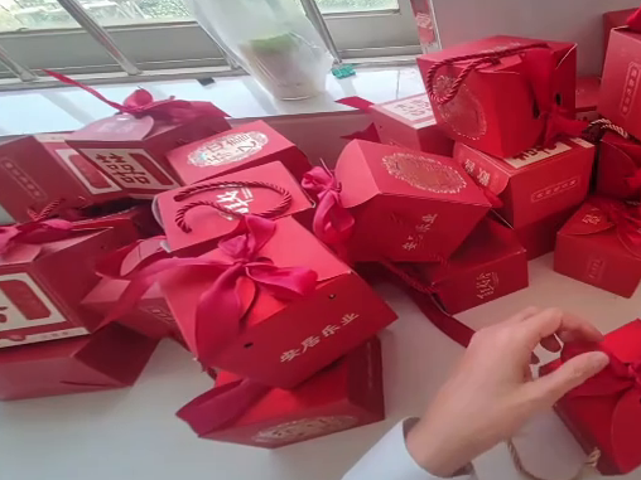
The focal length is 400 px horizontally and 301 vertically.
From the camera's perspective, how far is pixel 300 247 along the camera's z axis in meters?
0.29

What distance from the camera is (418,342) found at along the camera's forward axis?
0.45 meters

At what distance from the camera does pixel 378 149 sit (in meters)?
0.32

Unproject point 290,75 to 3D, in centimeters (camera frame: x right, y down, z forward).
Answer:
(-3.4, -24.2, 49.6)

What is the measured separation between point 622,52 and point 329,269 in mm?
300

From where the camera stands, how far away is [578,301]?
1.163 feet

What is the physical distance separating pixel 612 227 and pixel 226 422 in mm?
338

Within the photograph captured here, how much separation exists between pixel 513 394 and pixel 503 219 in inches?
7.85

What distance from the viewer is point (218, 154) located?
1.394ft

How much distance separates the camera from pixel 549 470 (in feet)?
0.88

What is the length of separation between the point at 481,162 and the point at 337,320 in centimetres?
19.7

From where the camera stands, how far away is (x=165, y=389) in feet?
1.56

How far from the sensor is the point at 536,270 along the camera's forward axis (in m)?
0.40

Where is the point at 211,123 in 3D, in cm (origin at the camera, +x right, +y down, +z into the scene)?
(-9.8, -15.4, 48.0)

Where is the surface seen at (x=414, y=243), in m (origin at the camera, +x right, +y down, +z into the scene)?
(0.066, 0.005, 0.316)

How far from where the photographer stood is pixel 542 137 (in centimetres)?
28.3
